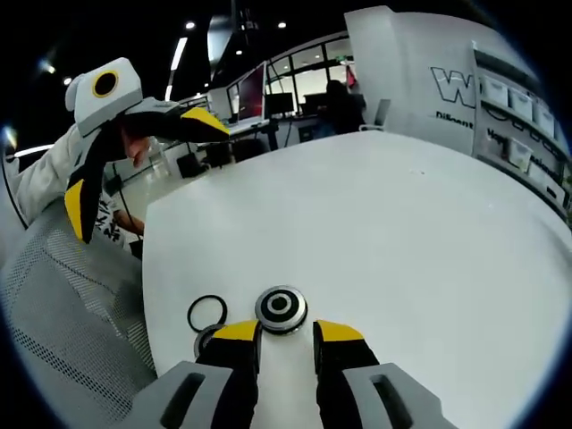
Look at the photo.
The spot at pixel 190,268 is how far from the spot at pixel 368,277? Give it in inches. Answer in JSON.
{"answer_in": 8.3}
Estimate, in the real 3D scene, the distance from the spot at pixel 255,100 to the spot at pixel 416,243. Give it in inches. Answer in JSON.
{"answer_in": 27.1}
Figure out the depth difference between the spot at pixel 318,216 and the closer spot at pixel 190,268
Give it in inches. Answer in JSON.
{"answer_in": 2.3}
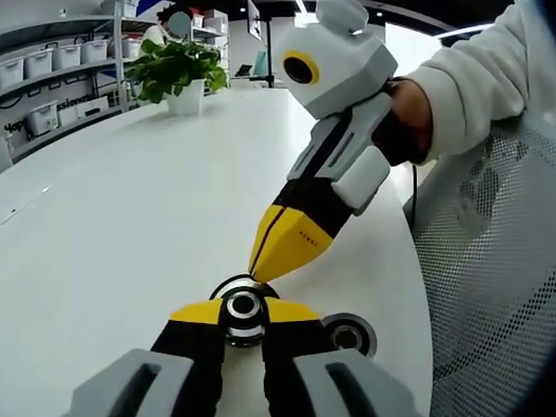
The spot at pixel 256,370 is how far from the spot at pixel 375,232? Give it in inches. Answer in JSON.
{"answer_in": 6.7}
Estimate, in the real 3D scene, the distance from the spot at pixel 121,330 to the spot at pixel 253,196. Give it in inches. Answer in JSON.
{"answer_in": 7.8}
Figure out the depth difference between the spot at pixel 84,106 and the closer spot at pixel 193,102
Give it in inches. Answer in JSON.
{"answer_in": 32.0}
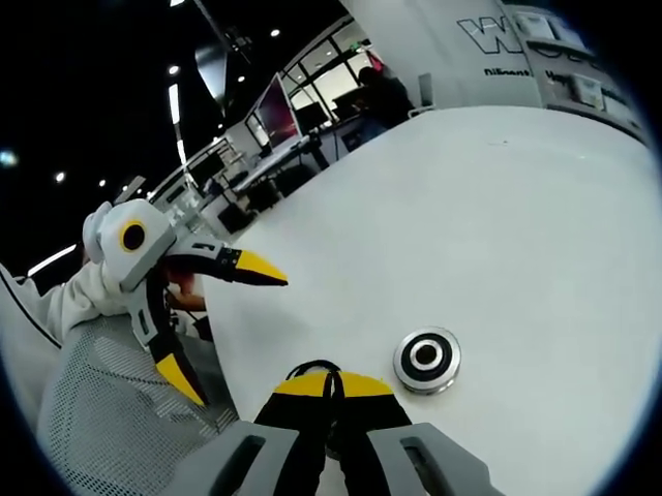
The spot at pixel 442,240 is how far from the spot at pixel 433,223? Give it in inches. Answer in JSON.
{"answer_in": 1.3}
Estimate, in the real 3D scene, the distance from the spot at pixel 211,242 to the spot at pixel 188,215. Give it in inches. Answer in JSON.
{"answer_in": 172.1}
Figure out the depth difference between the spot at pixel 188,215 and the closer spot at pixel 305,265
Give it in inches. Answer in JSON.
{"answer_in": 127.1}
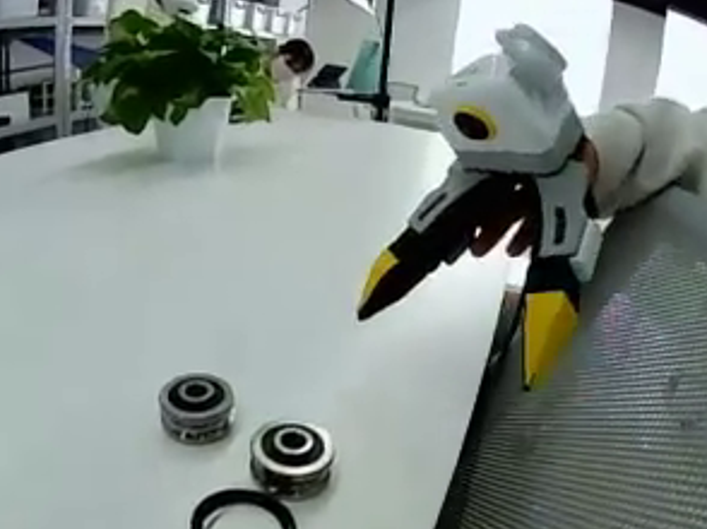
The spot at pixel 604,51 is how far from the spot at pixel 578,147? Give it in inches. Answer in JSON.
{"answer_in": 222.0}
Estimate, in the real 3D scene, the distance from the spot at pixel 248,296 to the spot at pixel 174,171. Give it in inches. Answer in JSON.
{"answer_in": 20.6}
Figure out the depth difference between the spot at pixel 470,169 and the closer spot at pixel 667,479
Give it in inches. Answer in JSON.
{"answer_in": 6.7}
